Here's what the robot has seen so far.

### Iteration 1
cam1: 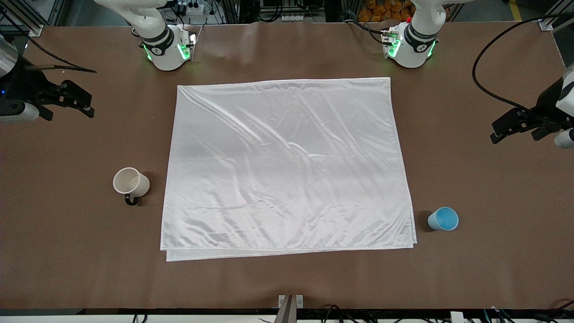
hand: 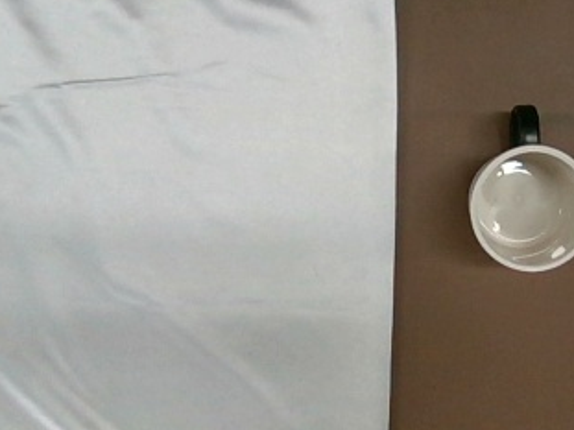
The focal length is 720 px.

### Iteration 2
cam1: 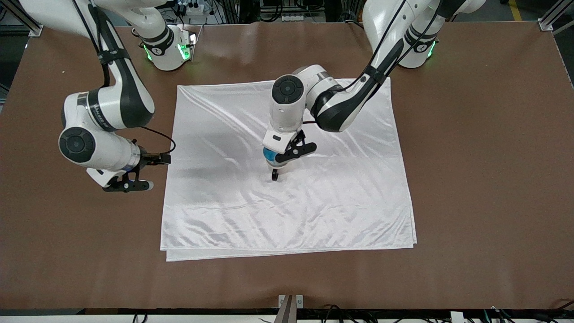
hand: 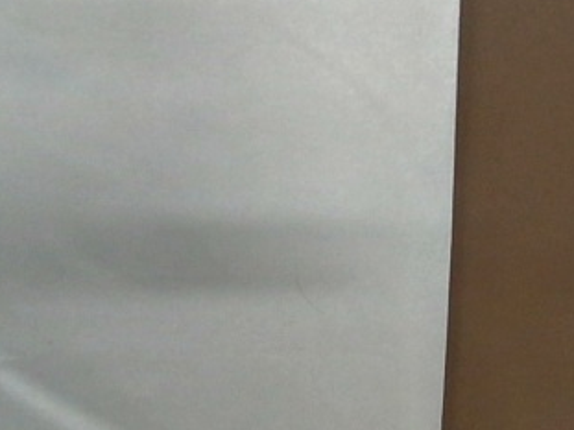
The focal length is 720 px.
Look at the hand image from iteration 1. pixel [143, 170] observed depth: 25.7 inches
